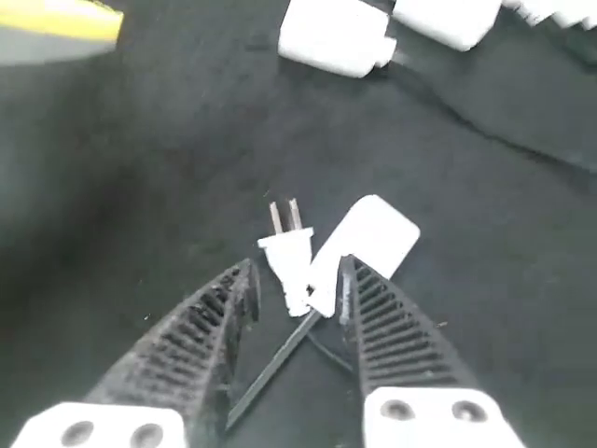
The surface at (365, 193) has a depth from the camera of 21.5 centimetres.
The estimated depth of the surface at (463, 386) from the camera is 8.3 centimetres.
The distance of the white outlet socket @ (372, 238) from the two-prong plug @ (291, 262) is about 4.2 centimetres.
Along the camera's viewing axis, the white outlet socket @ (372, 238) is 20.6 centimetres out.
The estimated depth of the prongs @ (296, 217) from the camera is 20.5 centimetres.
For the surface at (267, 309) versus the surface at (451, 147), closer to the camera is the surface at (267, 309).
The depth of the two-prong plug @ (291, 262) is 20.0 centimetres.
